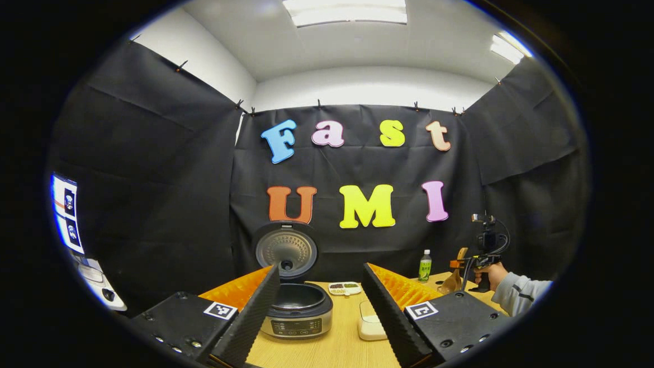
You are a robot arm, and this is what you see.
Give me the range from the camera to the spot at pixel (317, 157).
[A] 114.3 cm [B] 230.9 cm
A
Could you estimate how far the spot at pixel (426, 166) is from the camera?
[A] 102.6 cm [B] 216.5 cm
A
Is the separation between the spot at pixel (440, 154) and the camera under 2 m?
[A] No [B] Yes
B
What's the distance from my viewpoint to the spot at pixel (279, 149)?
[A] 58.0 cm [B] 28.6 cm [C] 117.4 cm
C
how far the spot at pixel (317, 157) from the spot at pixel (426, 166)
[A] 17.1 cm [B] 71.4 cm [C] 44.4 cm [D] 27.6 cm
B
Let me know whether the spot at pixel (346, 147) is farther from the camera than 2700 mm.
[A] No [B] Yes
A
